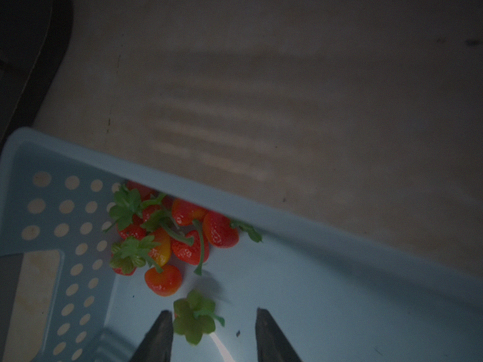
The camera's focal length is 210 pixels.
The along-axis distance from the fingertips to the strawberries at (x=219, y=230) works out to 4.1 centimetres.
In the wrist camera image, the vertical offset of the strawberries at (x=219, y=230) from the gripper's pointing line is 1.1 centimetres up.
